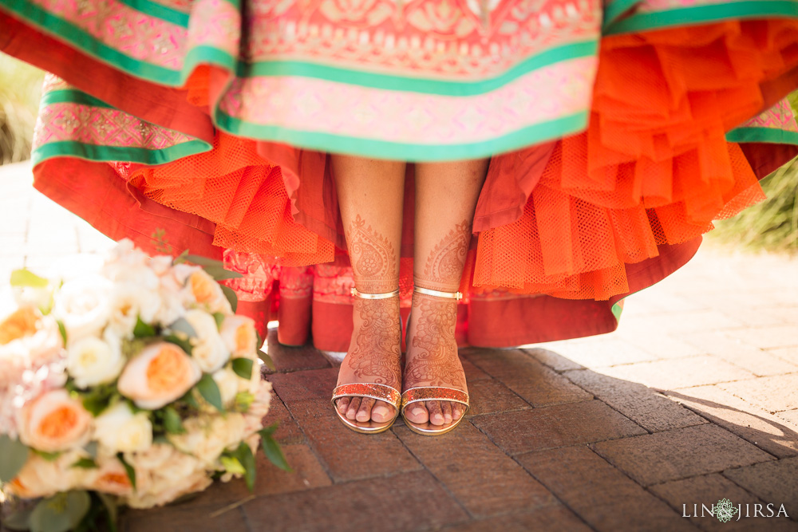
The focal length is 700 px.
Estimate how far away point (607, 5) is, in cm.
69.1
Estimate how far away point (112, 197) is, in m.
0.904
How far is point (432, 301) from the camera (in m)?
0.960
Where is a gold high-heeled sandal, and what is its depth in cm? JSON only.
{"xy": [433, 390], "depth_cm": 90.6}
